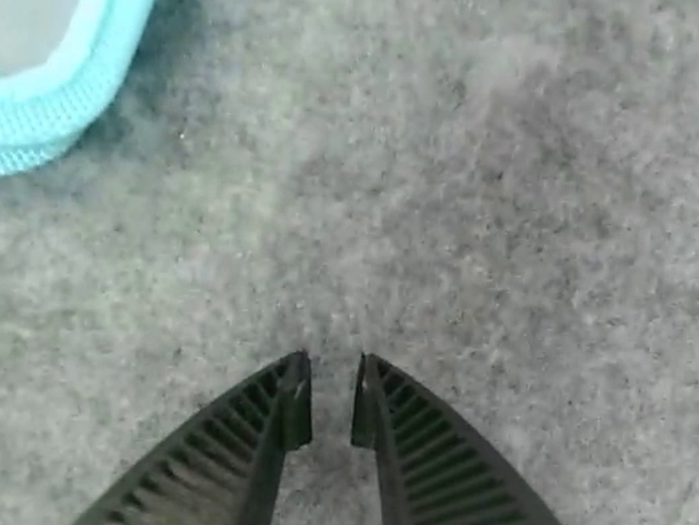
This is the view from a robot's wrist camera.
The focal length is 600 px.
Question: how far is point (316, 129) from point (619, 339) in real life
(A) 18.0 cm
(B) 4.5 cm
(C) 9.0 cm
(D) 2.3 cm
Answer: (C) 9.0 cm

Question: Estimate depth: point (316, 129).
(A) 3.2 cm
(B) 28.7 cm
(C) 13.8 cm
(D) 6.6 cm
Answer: (C) 13.8 cm

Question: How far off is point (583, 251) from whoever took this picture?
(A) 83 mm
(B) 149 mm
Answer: (B) 149 mm

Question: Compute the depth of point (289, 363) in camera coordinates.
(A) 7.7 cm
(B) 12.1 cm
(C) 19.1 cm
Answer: (B) 12.1 cm

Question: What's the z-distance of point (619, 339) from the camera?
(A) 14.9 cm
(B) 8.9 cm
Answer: (A) 14.9 cm

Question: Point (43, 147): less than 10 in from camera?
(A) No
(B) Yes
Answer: (B) Yes

